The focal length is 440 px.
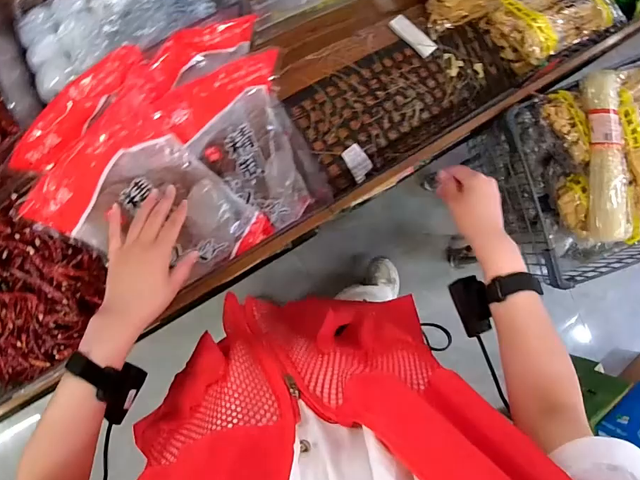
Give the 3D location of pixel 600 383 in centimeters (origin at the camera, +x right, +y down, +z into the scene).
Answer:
(92.3, 47.8, 115.2)

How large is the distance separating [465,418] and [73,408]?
1.105ft

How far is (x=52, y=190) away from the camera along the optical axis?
418 mm

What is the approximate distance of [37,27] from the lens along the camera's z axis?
47.5cm

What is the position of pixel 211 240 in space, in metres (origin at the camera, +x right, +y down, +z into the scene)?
(-0.142, 0.001, 0.558)

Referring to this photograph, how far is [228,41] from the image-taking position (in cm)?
47.0

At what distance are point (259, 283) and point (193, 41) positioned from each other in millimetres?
965

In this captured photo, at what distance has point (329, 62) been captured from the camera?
0.73 metres

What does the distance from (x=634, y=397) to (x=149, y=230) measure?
1.37 metres

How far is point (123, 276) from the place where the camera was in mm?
404

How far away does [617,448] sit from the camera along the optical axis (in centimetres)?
22.3

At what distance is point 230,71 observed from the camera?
48.0 cm

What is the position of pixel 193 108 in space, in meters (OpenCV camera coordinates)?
(-0.149, -0.156, 0.483)

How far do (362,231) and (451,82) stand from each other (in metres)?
0.72

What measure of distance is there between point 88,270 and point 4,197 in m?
0.17

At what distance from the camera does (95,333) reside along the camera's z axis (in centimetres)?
37.3

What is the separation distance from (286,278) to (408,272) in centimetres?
43.8

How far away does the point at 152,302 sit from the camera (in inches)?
16.20
